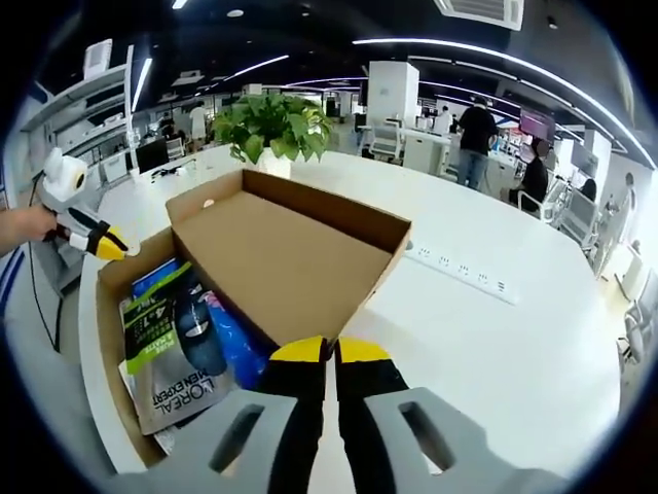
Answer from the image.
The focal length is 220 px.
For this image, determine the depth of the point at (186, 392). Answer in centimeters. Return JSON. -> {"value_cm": 10.4}
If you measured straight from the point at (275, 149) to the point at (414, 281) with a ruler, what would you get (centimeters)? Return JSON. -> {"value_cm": 44.6}
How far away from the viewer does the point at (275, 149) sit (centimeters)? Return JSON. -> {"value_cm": 50.6}
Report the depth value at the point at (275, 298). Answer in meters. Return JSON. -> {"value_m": 0.175}
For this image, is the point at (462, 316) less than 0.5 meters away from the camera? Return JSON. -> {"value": true}
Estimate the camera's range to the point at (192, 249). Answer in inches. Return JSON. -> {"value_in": 8.9}
